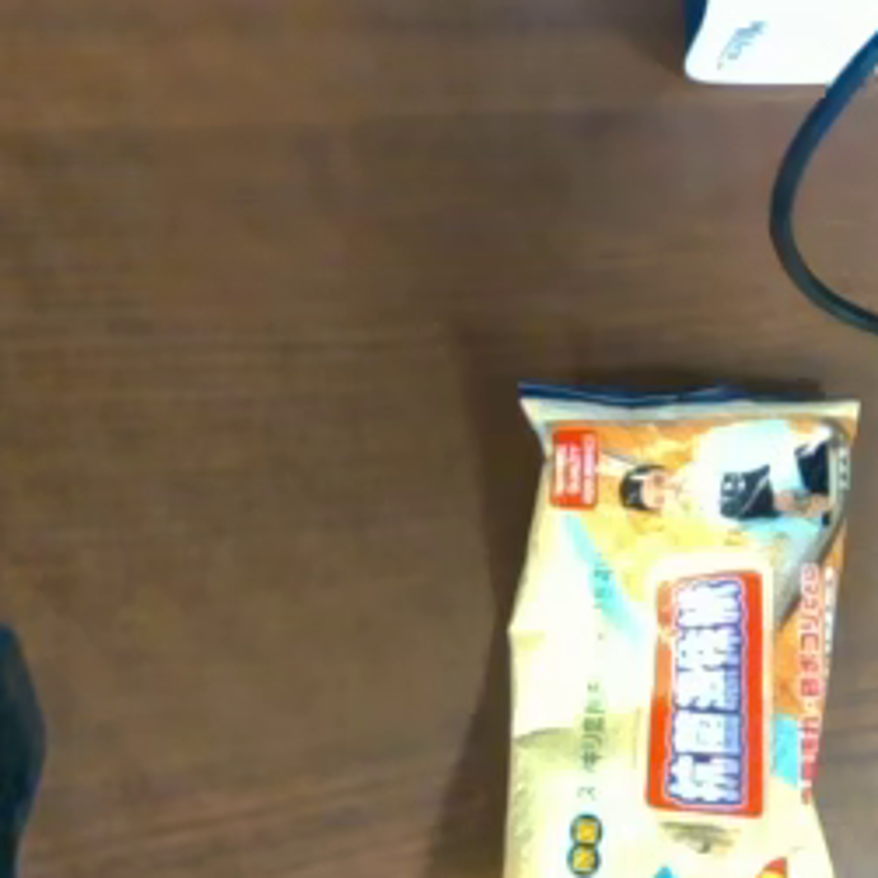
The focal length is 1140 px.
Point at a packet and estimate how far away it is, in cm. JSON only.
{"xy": [683, 561], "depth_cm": 41.8}
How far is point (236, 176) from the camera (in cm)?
43.4
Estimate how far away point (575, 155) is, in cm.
46.4
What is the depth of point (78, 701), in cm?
39.5
